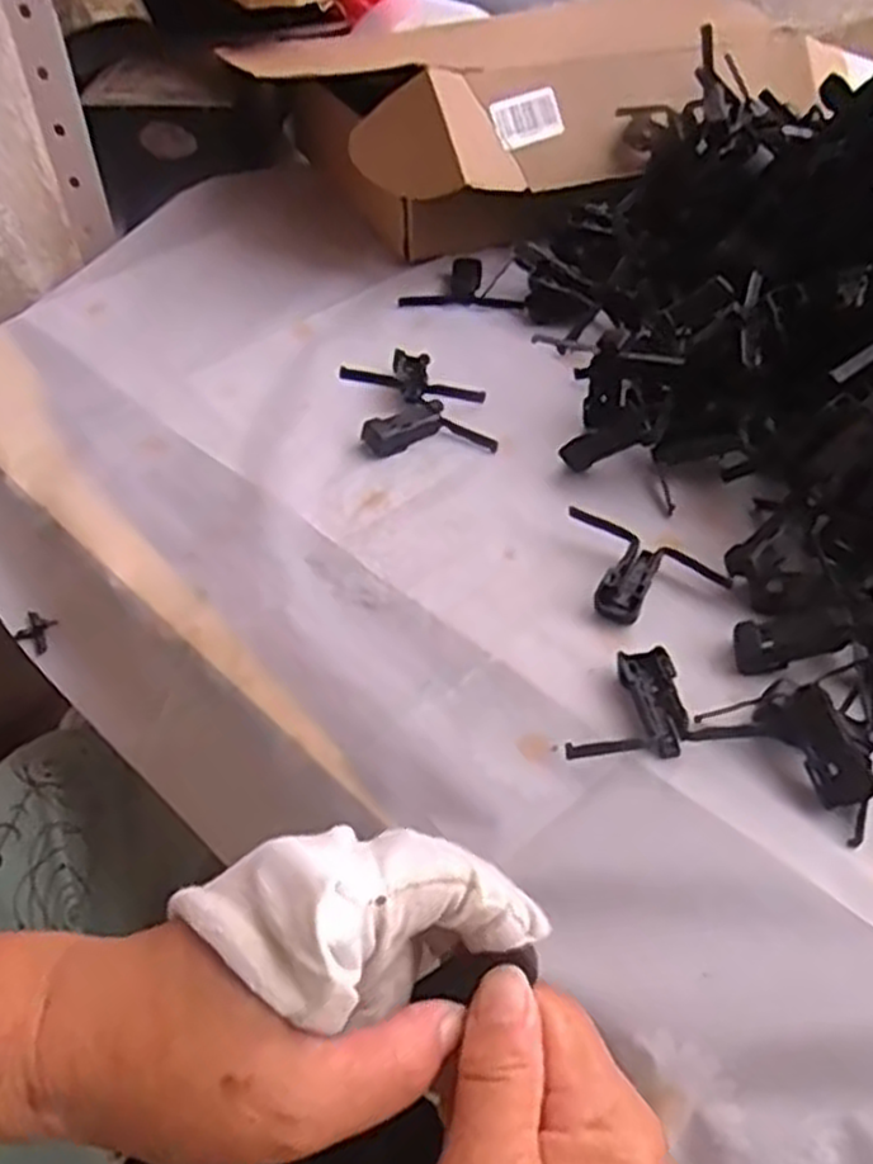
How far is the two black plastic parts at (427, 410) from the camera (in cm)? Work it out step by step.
Endpoints: (361, 441), (497, 441)
Actual size ≈ 7.8 cm
Size in pixels = 497 - 361 = 136 px
Focal length ≈ 930 px
Depth = focal length × actual size / size in pixels = 930 × 7.8 / 136 = 53.3 cm
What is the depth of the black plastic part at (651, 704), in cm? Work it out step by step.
Endpoints: (563, 752), (764, 734)
Actual size ≈ 8.4 cm
Size in pixels = √((764 - 563)² + (752 - 734)²) = 202 px
Depth = focal length × actual size / size in pixels = 930 × 8.4 / 202 = 38.7 cm
